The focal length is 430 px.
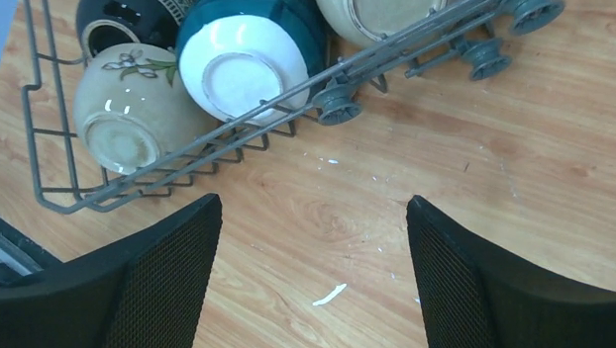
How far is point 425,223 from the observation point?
0.118 metres

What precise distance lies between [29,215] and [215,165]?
0.943ft

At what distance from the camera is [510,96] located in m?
0.289

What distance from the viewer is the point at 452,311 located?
9.4 cm

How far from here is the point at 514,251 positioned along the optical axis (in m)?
0.284

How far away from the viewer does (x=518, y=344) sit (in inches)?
2.41

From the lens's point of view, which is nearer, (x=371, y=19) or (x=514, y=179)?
(x=371, y=19)

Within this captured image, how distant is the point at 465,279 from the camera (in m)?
0.084

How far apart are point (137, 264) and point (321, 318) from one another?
10.96 inches

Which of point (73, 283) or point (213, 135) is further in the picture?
point (213, 135)

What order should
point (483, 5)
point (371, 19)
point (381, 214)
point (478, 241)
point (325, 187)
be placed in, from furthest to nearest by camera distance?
point (325, 187) > point (381, 214) > point (371, 19) > point (483, 5) > point (478, 241)

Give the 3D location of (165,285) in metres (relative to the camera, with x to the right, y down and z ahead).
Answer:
(-0.033, 0.026, 0.102)

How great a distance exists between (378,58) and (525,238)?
0.156 meters

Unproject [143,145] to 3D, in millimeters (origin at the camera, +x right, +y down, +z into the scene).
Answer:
(-126, -22, 333)

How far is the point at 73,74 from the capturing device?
513 millimetres

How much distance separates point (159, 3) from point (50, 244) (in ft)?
1.067

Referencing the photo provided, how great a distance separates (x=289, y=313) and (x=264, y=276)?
1.48 inches

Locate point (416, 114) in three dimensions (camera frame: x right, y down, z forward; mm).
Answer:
(83, -46, 320)

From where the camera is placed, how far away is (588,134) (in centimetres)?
26.6

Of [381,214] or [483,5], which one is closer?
[483,5]

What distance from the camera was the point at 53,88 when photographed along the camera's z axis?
52.9 cm

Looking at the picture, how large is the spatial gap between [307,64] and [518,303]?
0.246 meters

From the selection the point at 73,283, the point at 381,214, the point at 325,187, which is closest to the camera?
the point at 73,283
